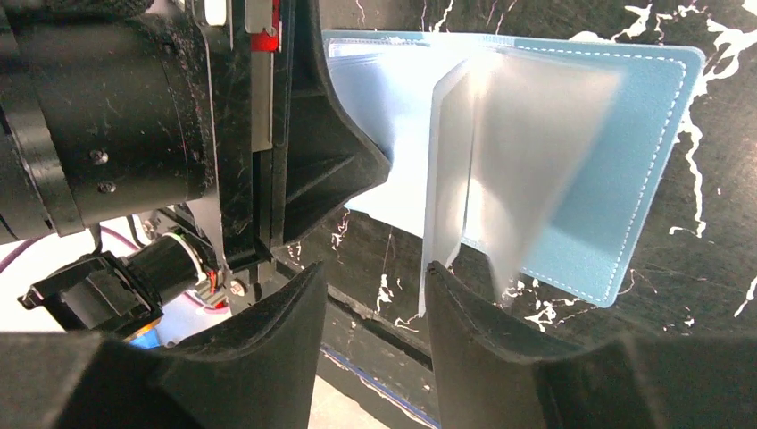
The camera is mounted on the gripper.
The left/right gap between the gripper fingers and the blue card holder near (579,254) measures 9.6 centimetres to the right.
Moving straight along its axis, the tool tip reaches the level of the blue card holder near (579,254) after 2.1 centimetres.
